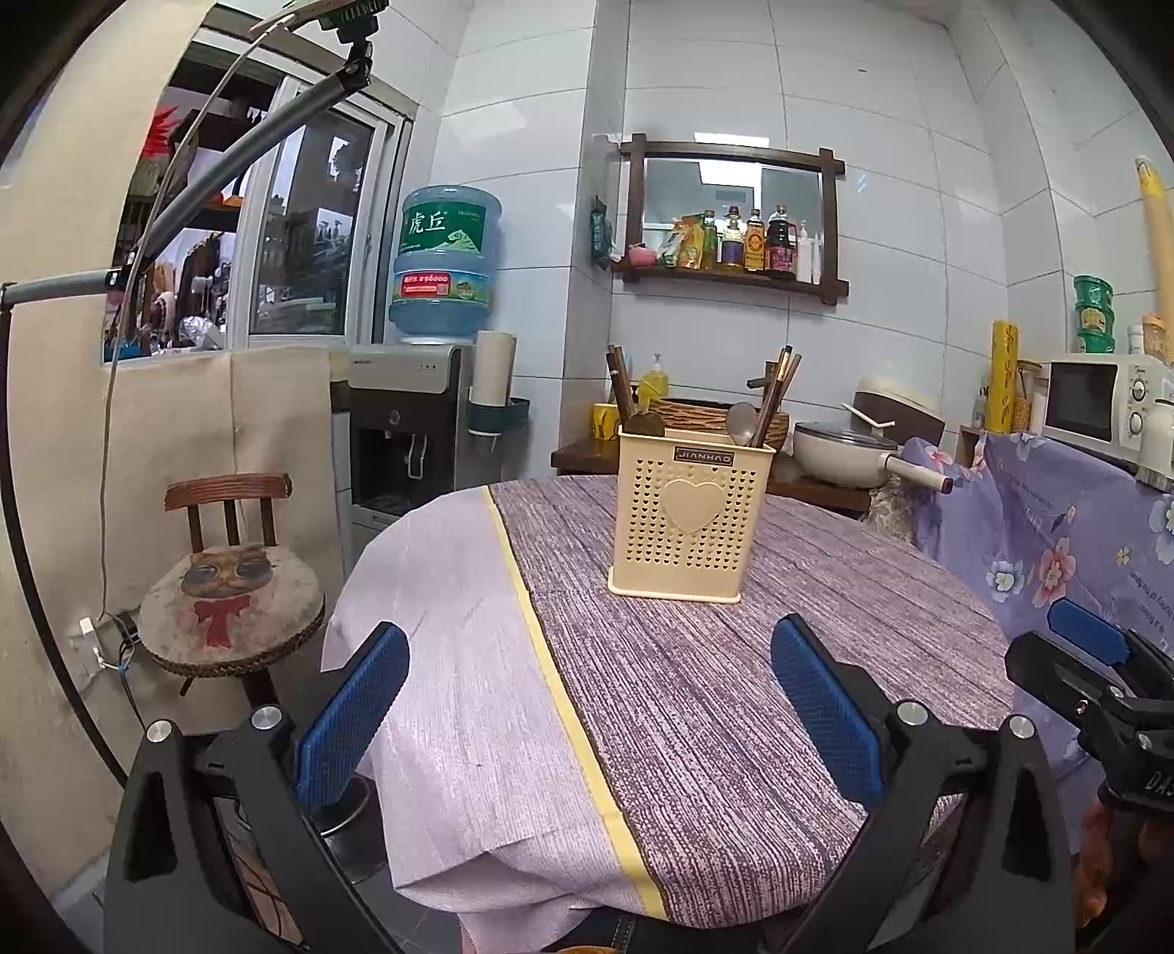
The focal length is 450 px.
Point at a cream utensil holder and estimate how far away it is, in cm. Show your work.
Location: (690, 492)
Opposite edges: (617, 509), (756, 520)
Size in pixels = sqrt((756 - 617)**2 + (520 - 509)**2) = 139 px
Physical size ~ 13.0 cm
Distance = focal length * physical size / size in pixels = 450 * 13.0 / 139 = 42.1 cm
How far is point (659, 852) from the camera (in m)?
0.162
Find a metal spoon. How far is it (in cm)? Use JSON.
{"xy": [739, 419], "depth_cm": 42.3}
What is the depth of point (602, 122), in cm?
105.0
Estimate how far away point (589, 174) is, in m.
1.040
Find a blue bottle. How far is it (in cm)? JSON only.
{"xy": [446, 263], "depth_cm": 90.7}
